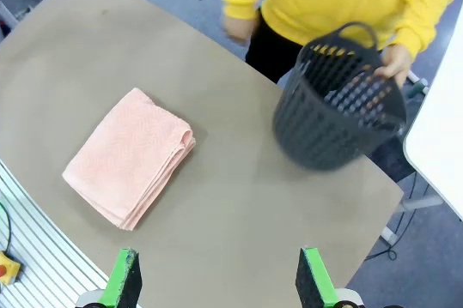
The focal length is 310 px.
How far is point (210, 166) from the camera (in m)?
0.692
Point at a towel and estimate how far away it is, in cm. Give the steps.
Position in the image: (125, 163)
Opposite edges: (93, 206), (165, 110)
Span in pixels = √((165 - 93)² + (206 - 110)²) = 120 px
Real span ≈ 25.3 cm
Distance from the camera = focal length · real span / span in pixels = 310 · 25.3 / 120 = 65.4 cm
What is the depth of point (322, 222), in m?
0.664
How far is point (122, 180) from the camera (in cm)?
63.4
